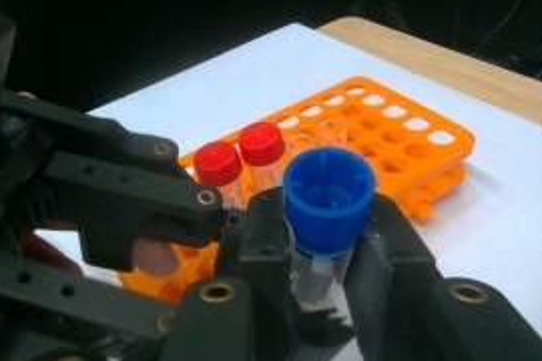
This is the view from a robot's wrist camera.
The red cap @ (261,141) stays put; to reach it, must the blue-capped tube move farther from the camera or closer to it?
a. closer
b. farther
b

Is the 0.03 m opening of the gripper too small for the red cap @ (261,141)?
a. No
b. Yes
a

